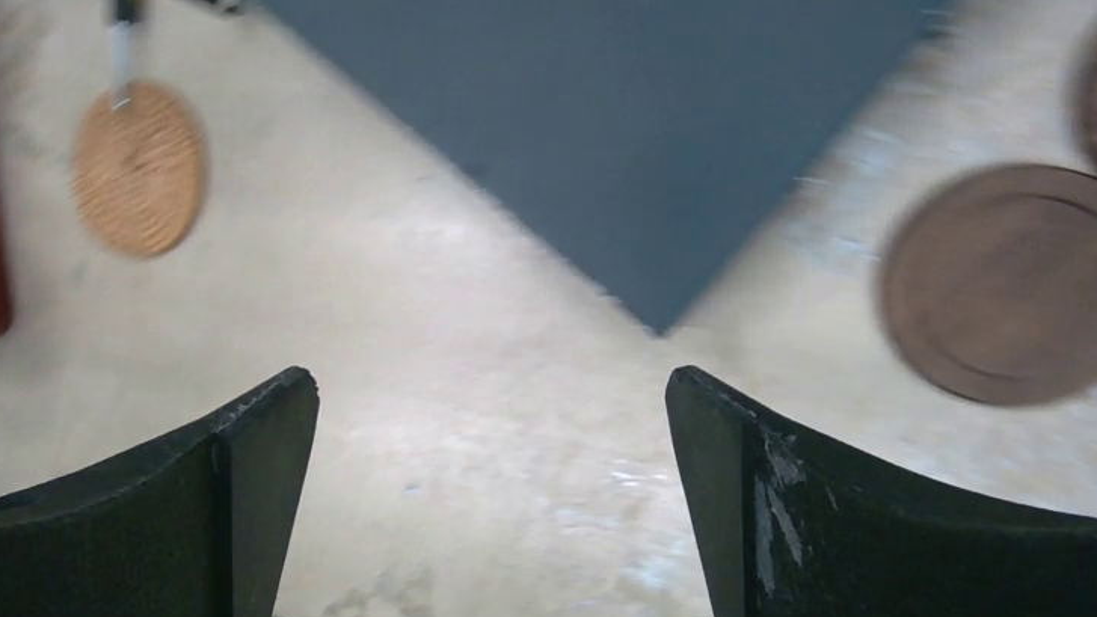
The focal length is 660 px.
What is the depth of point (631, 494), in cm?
30.1
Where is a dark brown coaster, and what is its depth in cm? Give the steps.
Position in the image: (1004, 273)
Edges: (1002, 168), (1002, 405)
Apparent size = 405 − 168 = 237 px
Actual size ≈ 8.8 cm
Depth = focal length × actual size / apparent size = 660 × 8.8 / 237 = 24.5 cm
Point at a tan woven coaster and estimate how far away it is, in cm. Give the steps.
Position in the image: (141, 150)
Edges: (129, 253), (150, 82)
Apparent size = √((150 − 129)² + (253 − 82)²) = 172 px
Actual size ≈ 9.9 cm
Depth = focal length × actual size / apparent size = 660 × 9.9 / 172 = 38.0 cm
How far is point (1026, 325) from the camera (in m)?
0.240
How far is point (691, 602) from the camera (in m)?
0.296
